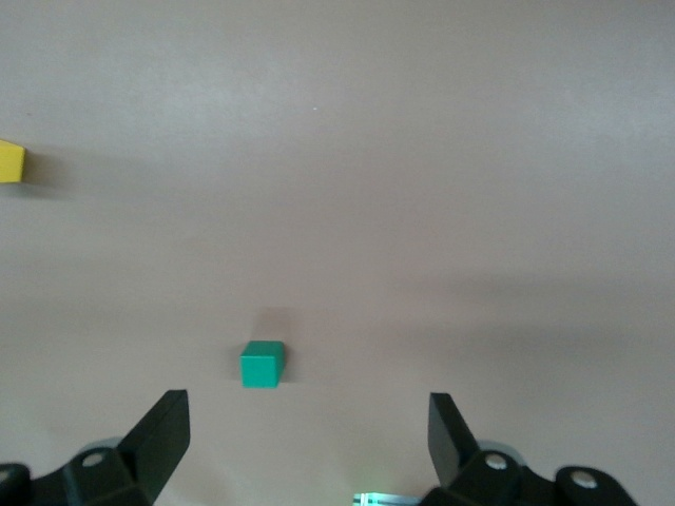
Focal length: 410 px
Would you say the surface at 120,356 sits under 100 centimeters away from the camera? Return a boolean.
true
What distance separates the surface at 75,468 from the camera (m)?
approximately 0.099 meters
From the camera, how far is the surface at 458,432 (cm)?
approximately 11.9 centimeters
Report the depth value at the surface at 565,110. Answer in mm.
approximately 511 millimeters
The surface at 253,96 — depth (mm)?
approximately 528 millimeters
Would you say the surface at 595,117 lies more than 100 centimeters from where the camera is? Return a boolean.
false
